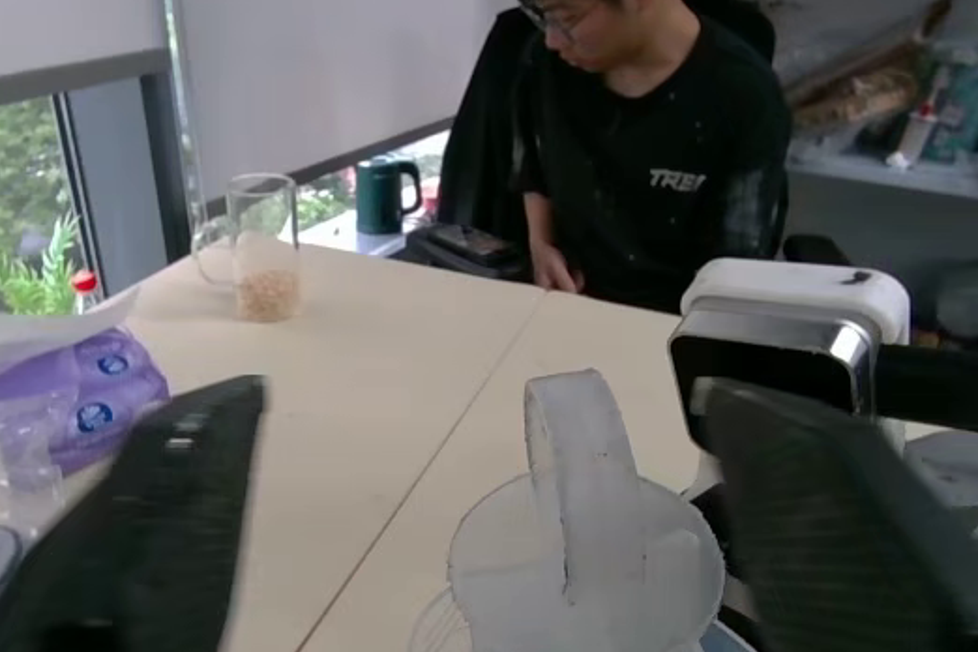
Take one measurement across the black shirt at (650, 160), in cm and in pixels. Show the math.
Actual size ≈ 37.6 cm
Opposite edges: (517, 155), (784, 167)
Size in pixels = √((784 − 517)² + (167 − 155)²) = 267 px
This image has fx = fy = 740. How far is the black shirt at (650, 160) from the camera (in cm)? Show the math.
Depth = focal length × actual size ÷ size in pixels = 740 × 37.6 ÷ 267 = 104.2 cm
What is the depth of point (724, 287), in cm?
16.9
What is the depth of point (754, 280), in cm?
16.6
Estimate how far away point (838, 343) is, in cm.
14.9
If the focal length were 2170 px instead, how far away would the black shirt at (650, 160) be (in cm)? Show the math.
Depth = focal length × actual size ÷ size in pixels = 2170 × 37.6 ÷ 267 = 305.6 cm
